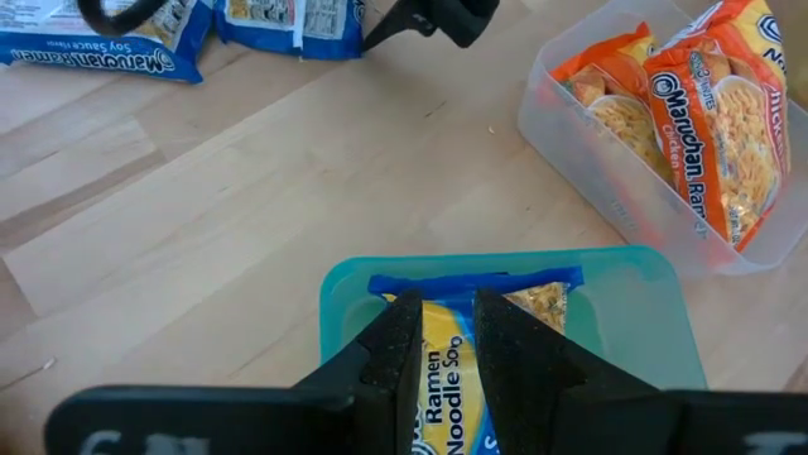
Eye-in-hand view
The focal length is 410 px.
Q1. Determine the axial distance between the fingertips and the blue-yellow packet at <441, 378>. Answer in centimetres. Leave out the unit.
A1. 7.2

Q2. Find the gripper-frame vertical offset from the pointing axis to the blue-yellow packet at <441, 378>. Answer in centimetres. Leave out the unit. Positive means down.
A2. 8.5

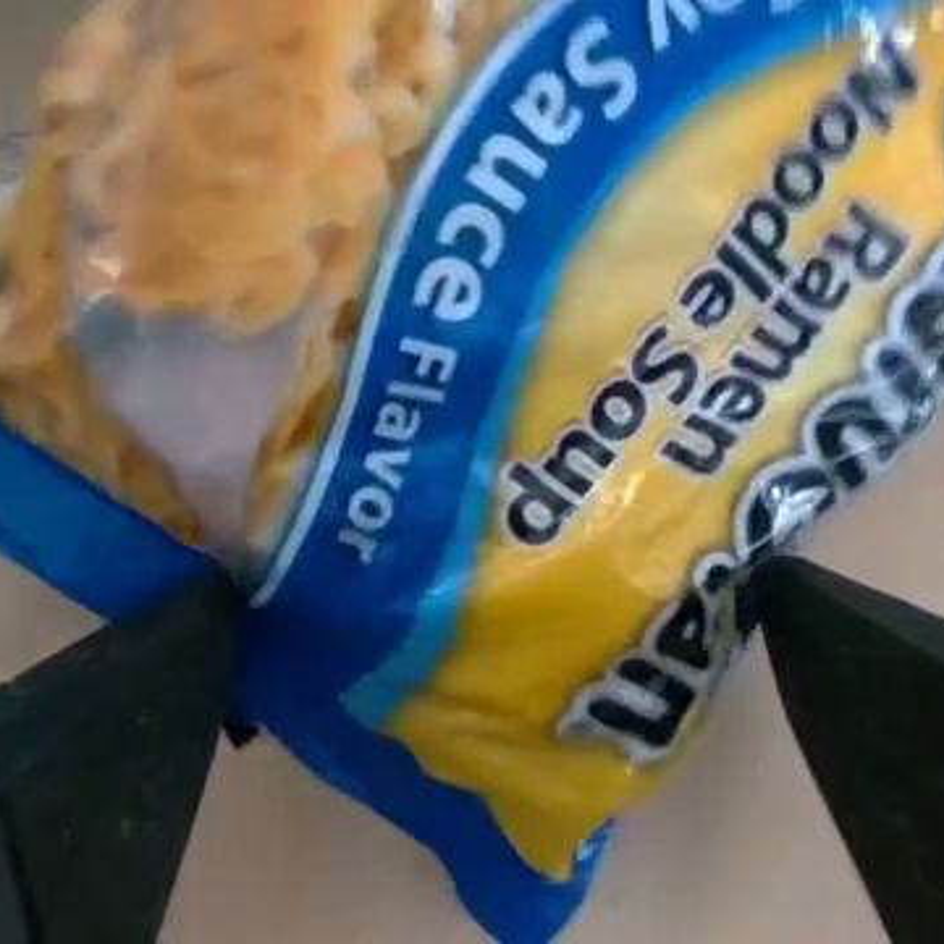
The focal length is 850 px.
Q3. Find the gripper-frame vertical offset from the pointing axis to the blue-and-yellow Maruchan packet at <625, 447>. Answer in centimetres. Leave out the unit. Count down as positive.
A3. -2.7

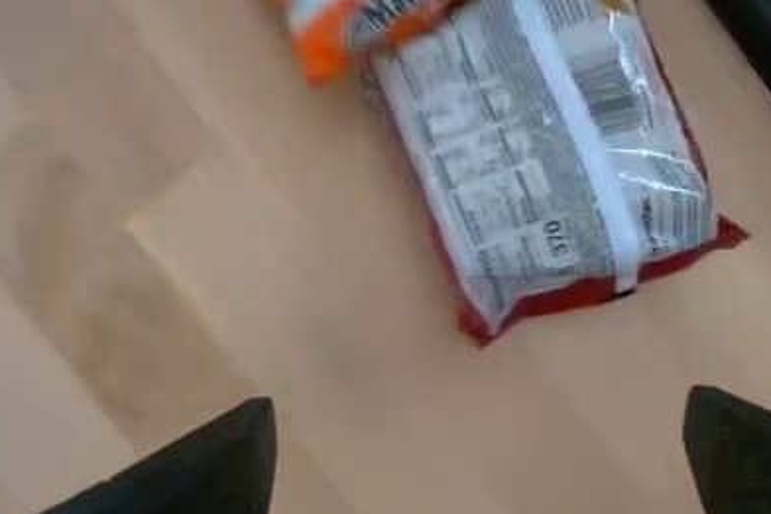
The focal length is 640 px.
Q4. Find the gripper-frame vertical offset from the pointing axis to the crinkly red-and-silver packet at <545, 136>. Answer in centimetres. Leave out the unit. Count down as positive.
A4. -3.9

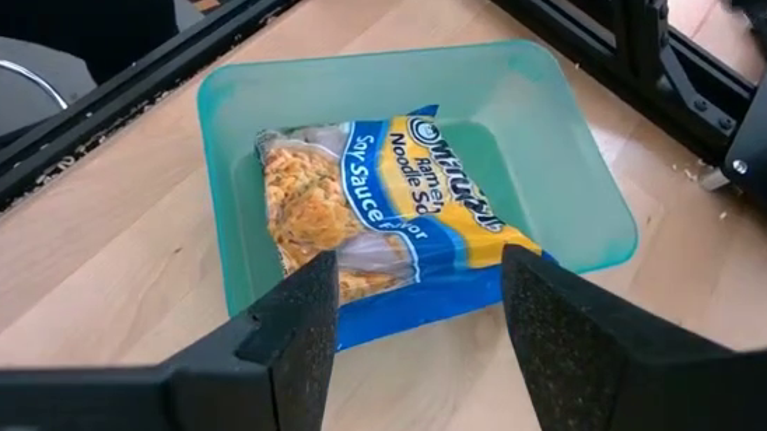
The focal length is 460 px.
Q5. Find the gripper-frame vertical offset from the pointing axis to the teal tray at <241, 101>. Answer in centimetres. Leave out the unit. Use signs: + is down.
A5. -1.7

